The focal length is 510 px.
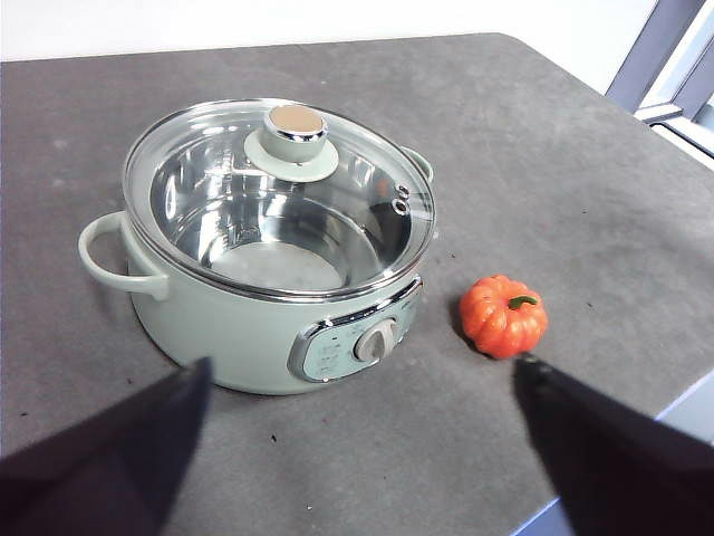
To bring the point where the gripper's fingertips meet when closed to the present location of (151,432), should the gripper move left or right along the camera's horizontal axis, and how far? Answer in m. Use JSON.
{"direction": "left", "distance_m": 0.042}

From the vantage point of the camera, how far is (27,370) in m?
0.40

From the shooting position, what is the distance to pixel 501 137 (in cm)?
82.3

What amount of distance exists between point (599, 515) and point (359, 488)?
31.8cm

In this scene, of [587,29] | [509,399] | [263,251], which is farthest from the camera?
[587,29]

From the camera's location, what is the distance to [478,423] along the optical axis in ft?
1.47

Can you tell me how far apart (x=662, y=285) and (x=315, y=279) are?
442mm

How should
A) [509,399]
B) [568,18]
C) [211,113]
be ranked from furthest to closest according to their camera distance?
[568,18]
[509,399]
[211,113]

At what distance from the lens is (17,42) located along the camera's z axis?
68.0cm

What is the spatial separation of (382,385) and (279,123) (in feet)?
0.79

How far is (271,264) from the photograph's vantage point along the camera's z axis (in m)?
0.51

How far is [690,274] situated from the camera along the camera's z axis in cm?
66.6

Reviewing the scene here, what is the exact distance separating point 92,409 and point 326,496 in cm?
19.0

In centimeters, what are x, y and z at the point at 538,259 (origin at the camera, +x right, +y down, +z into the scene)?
(21.3, -1.1, 62.3)

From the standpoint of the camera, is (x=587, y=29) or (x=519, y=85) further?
(x=587, y=29)

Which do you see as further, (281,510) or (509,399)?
(509,399)

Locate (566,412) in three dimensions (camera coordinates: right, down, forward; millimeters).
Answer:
(42, 30, 105)

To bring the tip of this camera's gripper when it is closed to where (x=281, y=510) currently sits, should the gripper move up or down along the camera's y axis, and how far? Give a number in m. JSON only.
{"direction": "down", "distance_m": 0.147}

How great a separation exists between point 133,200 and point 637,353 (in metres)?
0.51

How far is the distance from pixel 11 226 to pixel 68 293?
0.351 ft

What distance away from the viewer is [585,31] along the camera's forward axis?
1446 mm

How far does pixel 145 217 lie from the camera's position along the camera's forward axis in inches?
13.61

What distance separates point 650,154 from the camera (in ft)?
2.92

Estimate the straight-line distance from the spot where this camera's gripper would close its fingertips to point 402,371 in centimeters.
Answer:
34.4

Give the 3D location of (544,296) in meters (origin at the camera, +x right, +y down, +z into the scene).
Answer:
(0.206, 0.032, 0.580)

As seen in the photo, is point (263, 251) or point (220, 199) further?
point (263, 251)

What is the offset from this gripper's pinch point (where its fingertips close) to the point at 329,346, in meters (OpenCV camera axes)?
(-0.025, 0.029, 0.227)
